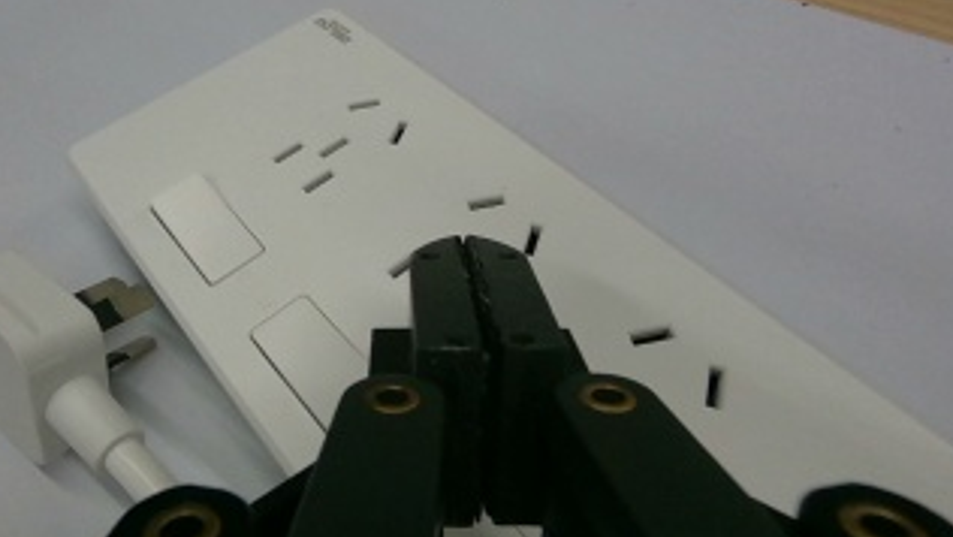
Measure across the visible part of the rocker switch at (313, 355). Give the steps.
Physical span: about 1.4 cm
Edges: (284, 383), (339, 331)
Apparent span = sqrt((339 - 284)^2 + (383 - 331)^2) = 76 px
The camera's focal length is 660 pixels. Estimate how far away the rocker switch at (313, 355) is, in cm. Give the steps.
Distance = focal length * physical span / apparent span = 660 * 1.4 / 76 = 12.2 cm
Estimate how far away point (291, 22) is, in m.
0.23
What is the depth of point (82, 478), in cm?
13.9
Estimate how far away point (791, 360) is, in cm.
11.6
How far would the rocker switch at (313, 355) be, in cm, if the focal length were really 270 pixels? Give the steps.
Distance = focal length * physical span / apparent span = 270 * 1.4 / 76 = 5.0 cm
